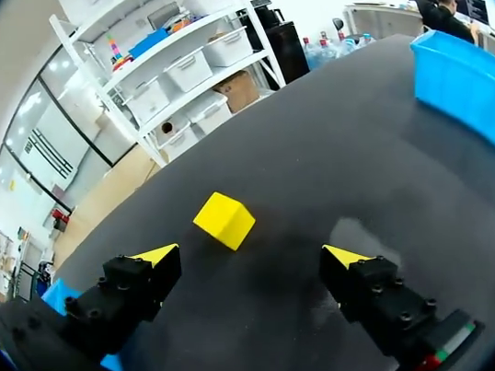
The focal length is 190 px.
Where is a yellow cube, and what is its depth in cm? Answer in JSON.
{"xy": [224, 219], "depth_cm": 13.4}
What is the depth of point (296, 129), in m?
0.211
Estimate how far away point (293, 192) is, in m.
0.160
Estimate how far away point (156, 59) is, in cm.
128.2
